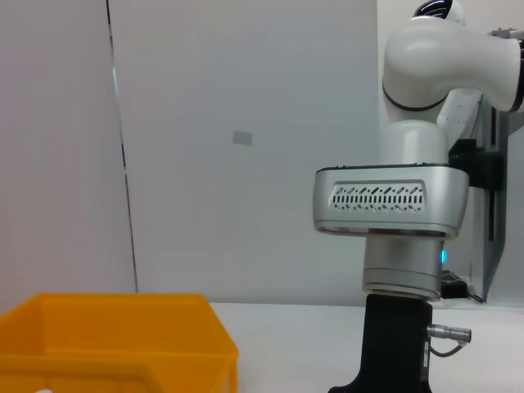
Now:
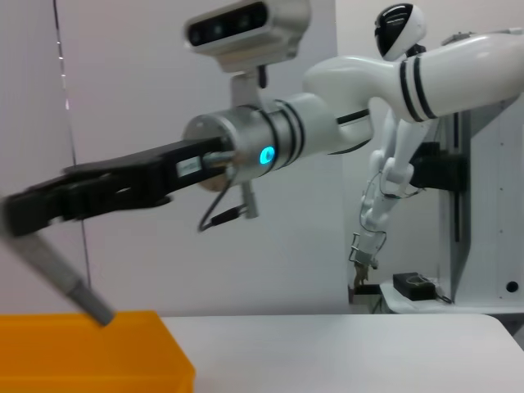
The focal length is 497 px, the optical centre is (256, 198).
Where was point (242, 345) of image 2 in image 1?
[279, 332]
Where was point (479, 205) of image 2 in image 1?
[515, 204]
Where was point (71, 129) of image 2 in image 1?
[121, 122]
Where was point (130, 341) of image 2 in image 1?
[179, 321]
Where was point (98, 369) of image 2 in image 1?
[149, 346]
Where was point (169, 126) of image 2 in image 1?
[212, 120]
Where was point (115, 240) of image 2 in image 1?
[159, 228]
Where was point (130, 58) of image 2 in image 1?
[178, 55]
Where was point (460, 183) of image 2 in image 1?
[495, 182]
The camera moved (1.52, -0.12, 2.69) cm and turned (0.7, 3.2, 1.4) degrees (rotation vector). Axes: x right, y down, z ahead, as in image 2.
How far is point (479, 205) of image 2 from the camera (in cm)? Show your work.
Same point in image 1: (515, 204)
Lens distortion: small
With the camera's turn undone = (515, 204) rotated by (-0.7, -3.2, -1.4) degrees = (481, 204)
Parallax in x = 481 - 479 = 2 px, too small to triangulate
Depth ≈ 181.6 cm
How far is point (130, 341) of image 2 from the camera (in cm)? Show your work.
Same point in image 1: (179, 321)
Lens distortion: small
With the camera's turn undone = (179, 321) rotated by (-0.7, -3.2, -1.4) degrees = (153, 331)
Parallax in x = 153 - 130 = 23 px
Pixels from centre = 153 - 256 = -103 px
Depth = (focal length * move right - pixels from centre * move ahead) / parallax = (497 * 1.52 - (-103) * 2.69) / 23 = (755.44 - (-277.07)) / 23 = 1032.51 / 23 = 44.9 cm
